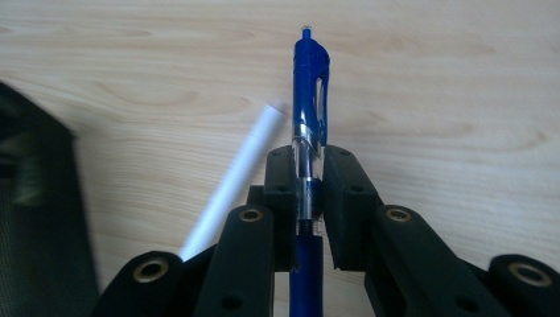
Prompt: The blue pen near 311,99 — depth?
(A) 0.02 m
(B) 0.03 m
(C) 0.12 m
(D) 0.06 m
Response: C

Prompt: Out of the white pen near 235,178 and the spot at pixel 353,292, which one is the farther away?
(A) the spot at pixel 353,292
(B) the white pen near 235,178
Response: B

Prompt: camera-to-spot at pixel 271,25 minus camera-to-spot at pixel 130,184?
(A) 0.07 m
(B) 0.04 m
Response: B

